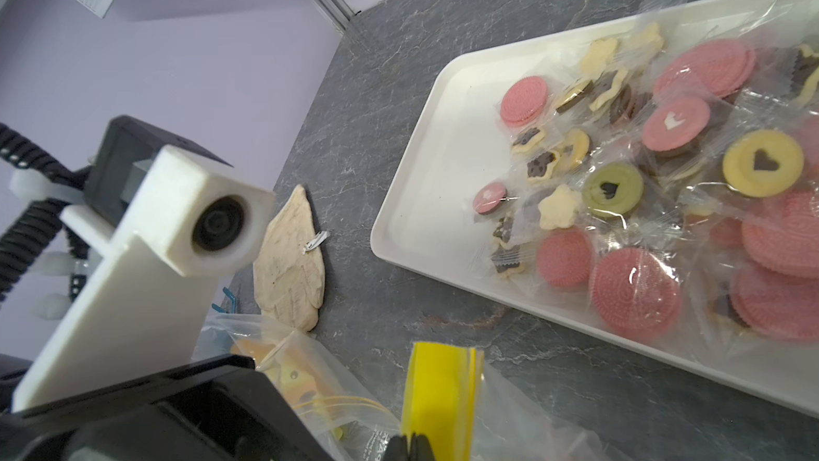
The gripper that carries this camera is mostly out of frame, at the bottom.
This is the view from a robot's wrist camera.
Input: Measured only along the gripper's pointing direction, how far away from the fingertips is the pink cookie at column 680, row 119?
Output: It's 14.1 cm.
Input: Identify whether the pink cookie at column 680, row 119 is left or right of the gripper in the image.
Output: Going by the photo, right.
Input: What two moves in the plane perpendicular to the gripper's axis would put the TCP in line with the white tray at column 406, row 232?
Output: To center the white tray at column 406, row 232 on the tool axis, the gripper moves 0.1 cm to the right and 5.2 cm down.
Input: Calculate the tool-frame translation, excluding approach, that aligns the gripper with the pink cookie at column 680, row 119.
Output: Move 15.0 cm to the right and 6.6 cm up.
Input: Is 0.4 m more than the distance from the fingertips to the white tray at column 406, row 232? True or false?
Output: true
